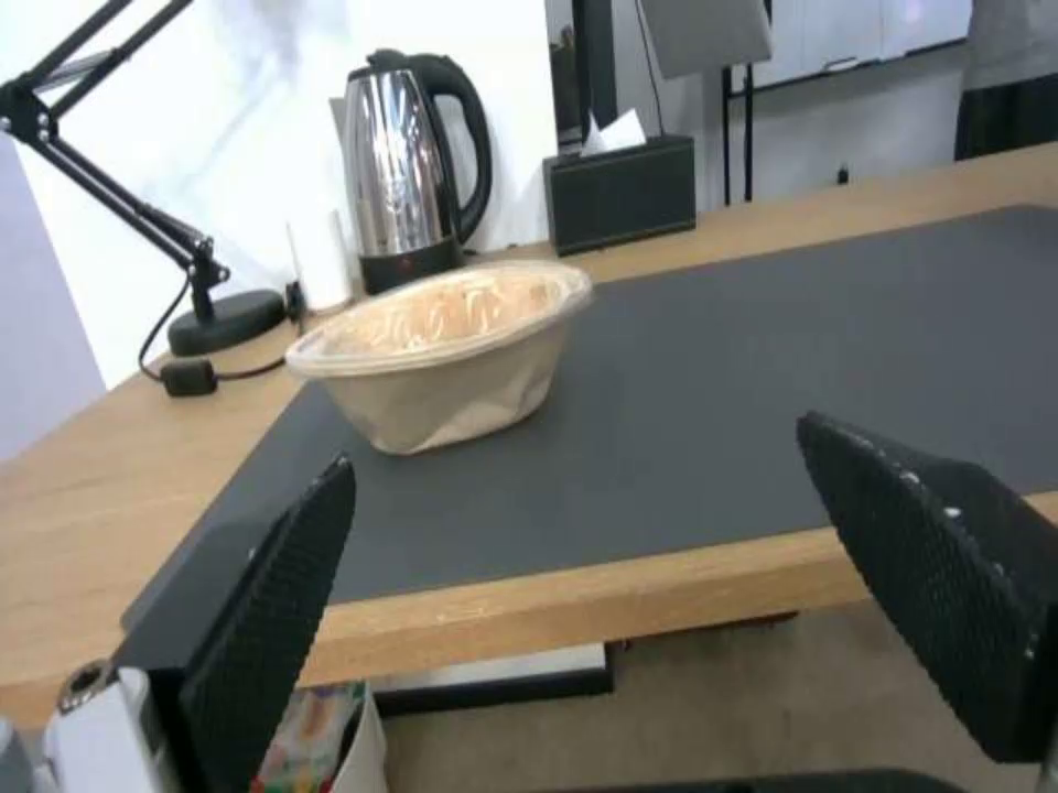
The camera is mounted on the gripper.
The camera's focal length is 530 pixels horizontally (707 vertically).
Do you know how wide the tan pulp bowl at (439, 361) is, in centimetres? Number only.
15.3
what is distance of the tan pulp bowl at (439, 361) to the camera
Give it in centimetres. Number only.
30.1
